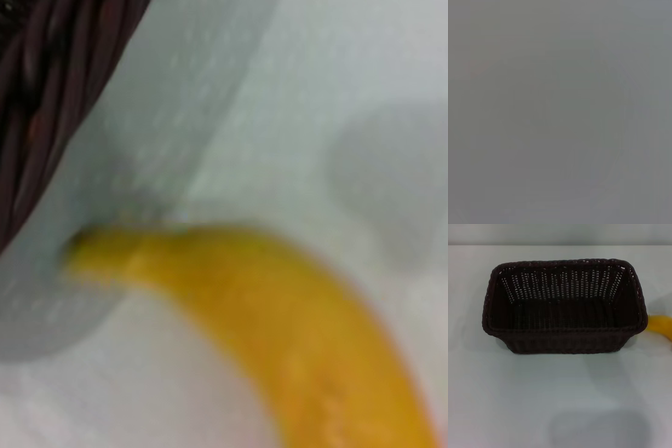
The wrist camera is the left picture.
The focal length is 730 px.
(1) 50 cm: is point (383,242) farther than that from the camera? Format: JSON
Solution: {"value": false}
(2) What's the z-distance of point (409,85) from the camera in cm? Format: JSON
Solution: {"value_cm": 22.6}
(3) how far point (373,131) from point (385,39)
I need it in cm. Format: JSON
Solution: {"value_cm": 3.0}
